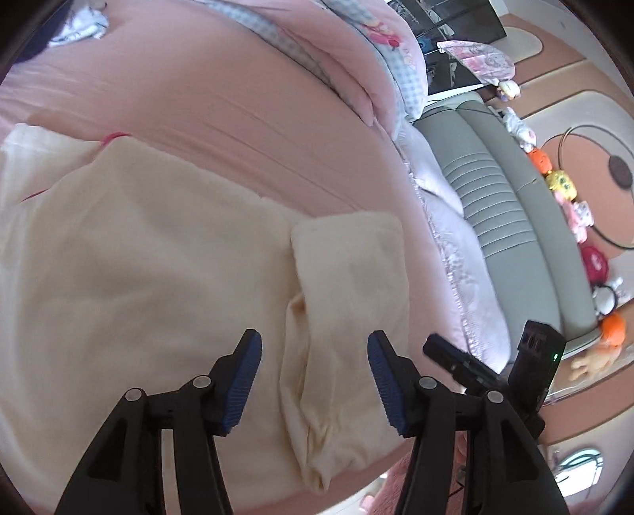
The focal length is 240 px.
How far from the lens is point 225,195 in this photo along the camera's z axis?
0.579ft

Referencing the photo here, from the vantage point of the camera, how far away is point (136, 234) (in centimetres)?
11.8

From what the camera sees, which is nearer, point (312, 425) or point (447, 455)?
point (447, 455)

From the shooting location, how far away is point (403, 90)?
22.07 inches

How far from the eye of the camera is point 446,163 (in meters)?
1.047

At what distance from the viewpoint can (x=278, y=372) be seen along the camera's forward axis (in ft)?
0.497

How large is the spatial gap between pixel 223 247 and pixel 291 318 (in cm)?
6.8

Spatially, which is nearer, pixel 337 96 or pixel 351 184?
pixel 351 184

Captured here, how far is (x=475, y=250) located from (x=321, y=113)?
29.44 inches

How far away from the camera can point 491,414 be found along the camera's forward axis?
0.050 meters

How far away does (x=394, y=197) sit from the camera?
491 mm

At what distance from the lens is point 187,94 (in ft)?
0.590

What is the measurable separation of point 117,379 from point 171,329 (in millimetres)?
44

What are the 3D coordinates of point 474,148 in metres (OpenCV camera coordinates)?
(0.828, -0.628, 0.940)

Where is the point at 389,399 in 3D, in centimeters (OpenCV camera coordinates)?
(2.7, 4.7, 7.7)

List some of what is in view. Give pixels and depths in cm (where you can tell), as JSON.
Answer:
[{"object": "folded-over strip", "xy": [349, 254]}, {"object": "grey padded headboard", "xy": [503, 198], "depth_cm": 81.5}, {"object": "pink bed sheet", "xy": [218, 119], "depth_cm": 20.0}, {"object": "cream garment", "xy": [139, 258], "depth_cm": 11.5}]

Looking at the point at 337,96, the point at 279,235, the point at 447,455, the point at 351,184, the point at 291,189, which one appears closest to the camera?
the point at 447,455

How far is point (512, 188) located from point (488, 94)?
0.800 meters
